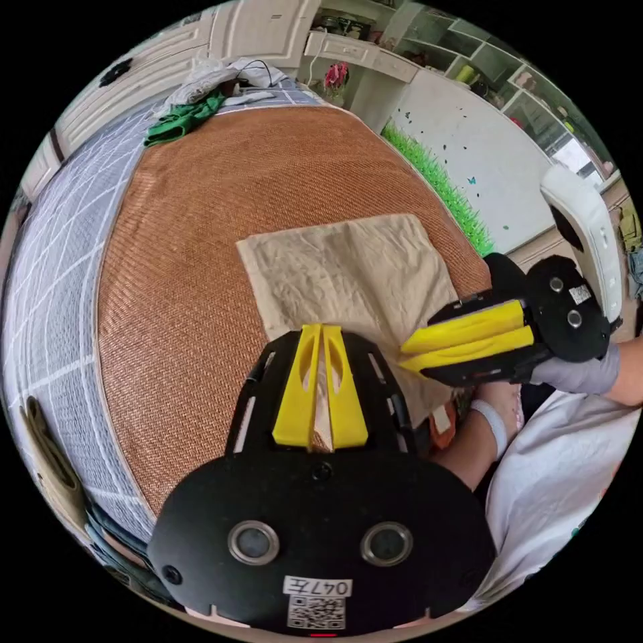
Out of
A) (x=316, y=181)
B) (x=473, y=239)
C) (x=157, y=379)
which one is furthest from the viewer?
(x=473, y=239)

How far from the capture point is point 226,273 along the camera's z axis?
0.25m

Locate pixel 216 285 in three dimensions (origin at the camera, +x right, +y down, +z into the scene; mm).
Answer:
(-152, -58, 239)

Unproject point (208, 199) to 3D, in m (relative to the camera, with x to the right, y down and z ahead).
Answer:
(-0.215, -0.237, 0.268)

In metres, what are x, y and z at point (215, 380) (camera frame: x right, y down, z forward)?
(-0.138, 0.069, 0.213)

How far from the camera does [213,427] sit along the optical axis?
19.7 cm

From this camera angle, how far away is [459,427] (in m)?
0.24

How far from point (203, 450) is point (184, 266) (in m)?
0.26

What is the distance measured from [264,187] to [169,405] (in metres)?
0.40

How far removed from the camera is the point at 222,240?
0.26 m

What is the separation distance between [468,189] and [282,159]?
1591 mm

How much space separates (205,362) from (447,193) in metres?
1.96

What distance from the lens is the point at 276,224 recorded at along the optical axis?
11.08 inches

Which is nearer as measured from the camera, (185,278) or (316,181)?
(185,278)

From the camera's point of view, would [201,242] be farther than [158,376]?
Yes

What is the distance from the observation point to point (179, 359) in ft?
0.68

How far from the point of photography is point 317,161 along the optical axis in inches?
13.65

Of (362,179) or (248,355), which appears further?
(362,179)

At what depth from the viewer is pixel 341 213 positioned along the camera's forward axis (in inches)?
12.24

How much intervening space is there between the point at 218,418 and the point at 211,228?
290 mm

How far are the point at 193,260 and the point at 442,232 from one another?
0.51m

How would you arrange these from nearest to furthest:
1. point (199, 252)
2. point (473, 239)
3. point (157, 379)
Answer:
point (157, 379) → point (199, 252) → point (473, 239)

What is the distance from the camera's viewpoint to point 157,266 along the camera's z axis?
0.22 meters
